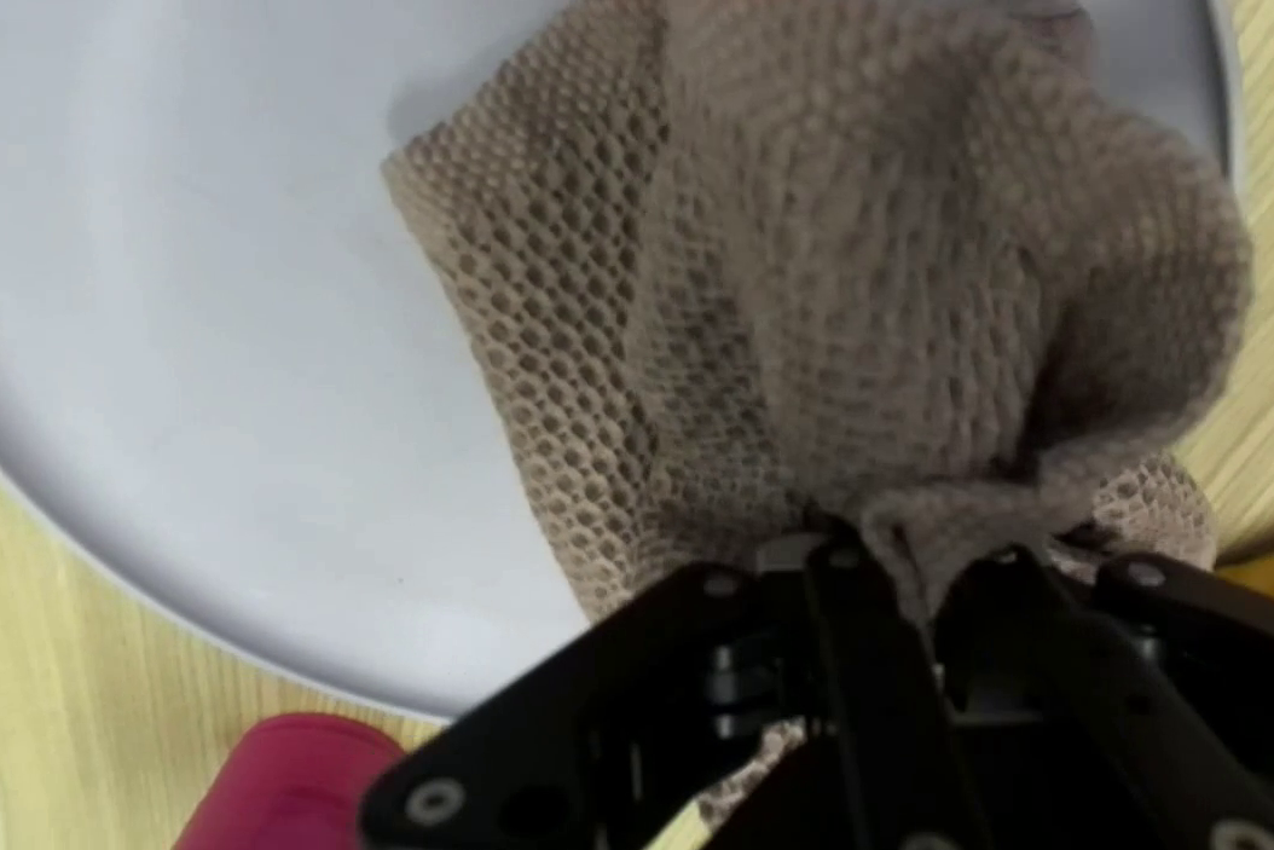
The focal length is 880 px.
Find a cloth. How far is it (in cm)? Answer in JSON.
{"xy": [845, 276], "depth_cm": 12.6}
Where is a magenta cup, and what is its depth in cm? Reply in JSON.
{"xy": [308, 747], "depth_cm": 27.2}
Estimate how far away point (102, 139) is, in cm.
16.6
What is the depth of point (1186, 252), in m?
0.120
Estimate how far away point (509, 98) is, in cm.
15.4
